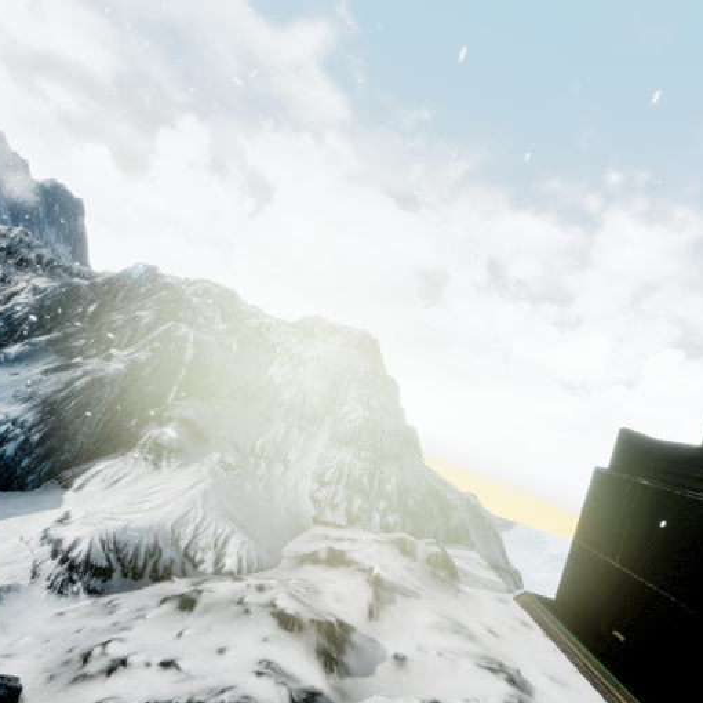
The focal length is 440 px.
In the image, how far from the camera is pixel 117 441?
9.19 meters

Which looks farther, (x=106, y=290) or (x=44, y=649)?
(x=106, y=290)

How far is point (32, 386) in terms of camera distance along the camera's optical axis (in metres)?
9.53

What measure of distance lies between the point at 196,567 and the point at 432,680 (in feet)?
12.5

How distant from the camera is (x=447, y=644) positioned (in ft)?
17.8

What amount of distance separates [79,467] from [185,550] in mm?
3157

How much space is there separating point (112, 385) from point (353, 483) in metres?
5.58

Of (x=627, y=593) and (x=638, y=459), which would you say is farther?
(x=638, y=459)

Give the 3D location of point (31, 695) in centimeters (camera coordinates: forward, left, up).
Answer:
(381, 273, -296)

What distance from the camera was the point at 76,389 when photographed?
30.5ft

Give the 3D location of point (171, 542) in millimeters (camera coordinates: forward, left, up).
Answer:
(6756, 2719, -2931)

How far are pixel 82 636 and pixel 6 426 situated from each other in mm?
5154

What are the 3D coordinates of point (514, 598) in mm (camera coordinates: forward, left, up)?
(7912, -3101, -4708)

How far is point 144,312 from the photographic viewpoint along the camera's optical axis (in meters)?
12.5

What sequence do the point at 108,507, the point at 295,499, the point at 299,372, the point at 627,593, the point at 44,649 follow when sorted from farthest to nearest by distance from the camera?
the point at 299,372
the point at 295,499
the point at 108,507
the point at 627,593
the point at 44,649

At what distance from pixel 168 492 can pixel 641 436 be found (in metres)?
9.06

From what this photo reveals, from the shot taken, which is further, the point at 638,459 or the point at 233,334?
the point at 233,334

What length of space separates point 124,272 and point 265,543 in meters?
9.34

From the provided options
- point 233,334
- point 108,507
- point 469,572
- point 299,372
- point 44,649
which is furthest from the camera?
point 233,334

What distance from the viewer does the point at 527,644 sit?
20.3 feet

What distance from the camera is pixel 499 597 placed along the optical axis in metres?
7.81

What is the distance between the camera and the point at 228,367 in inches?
482

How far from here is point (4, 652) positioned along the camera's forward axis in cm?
445
